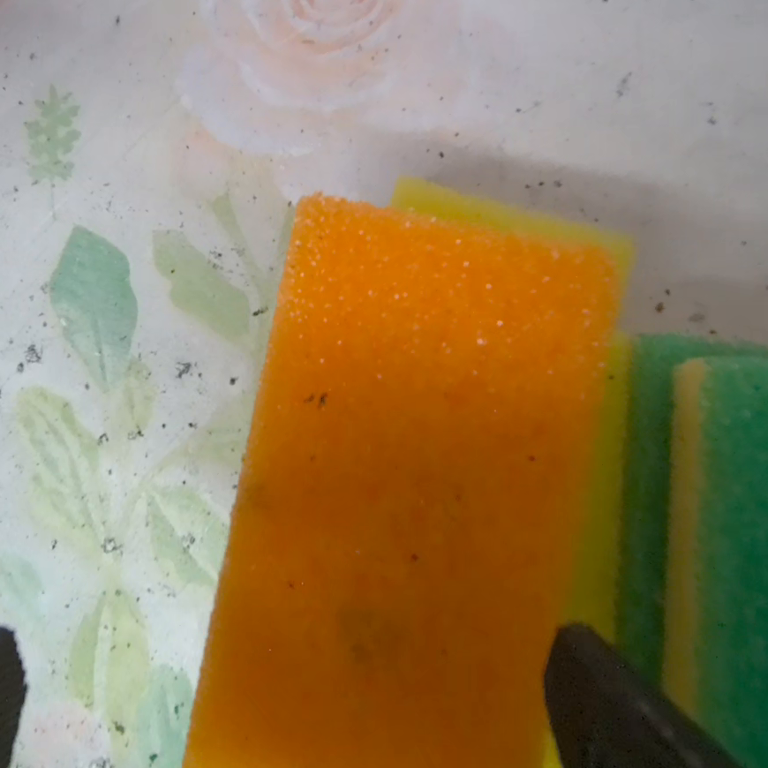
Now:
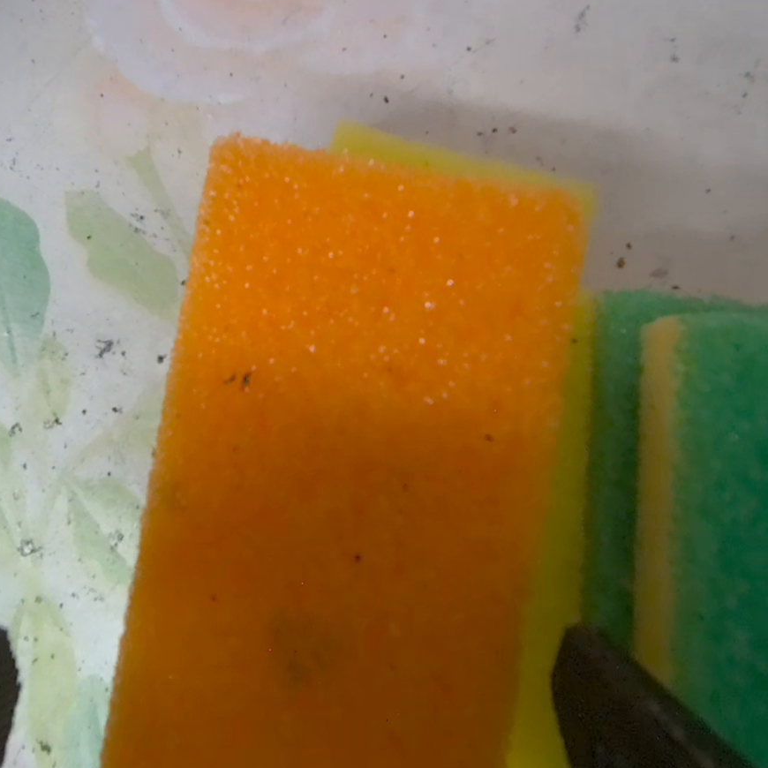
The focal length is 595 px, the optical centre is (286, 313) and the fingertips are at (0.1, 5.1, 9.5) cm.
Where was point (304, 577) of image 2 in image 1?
[369, 572]
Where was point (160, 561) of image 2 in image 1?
[247, 551]
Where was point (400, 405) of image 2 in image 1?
[454, 426]
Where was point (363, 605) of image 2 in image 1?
[419, 598]
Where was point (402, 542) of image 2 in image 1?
[454, 545]
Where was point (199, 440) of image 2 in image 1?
[282, 449]
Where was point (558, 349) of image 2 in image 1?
[594, 383]
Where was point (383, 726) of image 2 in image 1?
[435, 704]
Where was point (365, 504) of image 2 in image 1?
[423, 511]
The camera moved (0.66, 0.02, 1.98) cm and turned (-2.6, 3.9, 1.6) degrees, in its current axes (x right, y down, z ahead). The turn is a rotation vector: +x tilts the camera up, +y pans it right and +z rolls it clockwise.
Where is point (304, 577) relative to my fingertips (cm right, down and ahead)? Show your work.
Same point in image 1: (369, 572)
Lens distortion: small
Corrected for the turn = (369, 572) rotated by (2.6, -3.9, -1.6) degrees = (334, 537)
Shift in y = 537 - 577 = -40 px
Pixels from centre = 537 - 313 = 224 px
Depth = (focal length × move down - pixels from centre × move ahead) / shift = (595 × 0.02 - 224 × 1.98) / (-40) = (11.9 - 443.52) / (-40) = -431.62 / (-40) = 10.8 cm
Right of the camera ≈ 0.3 cm
Down from the camera ≈ 4.5 cm
From the fingertips = (right, down, depth) - fingertips = (0.3, 4.5, 10.8) - (0.1, 5.1, 9.5) = (0.2, -0.6, 1.3) cm
Is that point where the fingertips would close? maybe
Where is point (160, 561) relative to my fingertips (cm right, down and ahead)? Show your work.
Same point in image 1: (247, 551)
Lens distortion: small
Corrected for the turn = (247, 551) rotated by (2.6, -3.9, -1.6) degrees = (213, 523)
Shift in x = 213 - 160 = 53 px
Pixels from centre = 213 - 286 = -73 px
Depth = (focal length × move right - pixels from centre × move ahead) / shift = (595 × 0.66 - (-73) × 1.98) / 53 = (392.7 - (-144.54)) / 53 = 537.24 / 53 = 10.1 cm
Right of the camera ≈ -2.2 cm
Down from the camera ≈ 4.0 cm
From the fingertips = (right, down, depth) - fingertips = (-2.2, 4.0, 10.1) - (0.1, 5.1, 9.5) = (-2.3, -1.1, 0.6) cm
Is that point where the fingertips would close? maybe
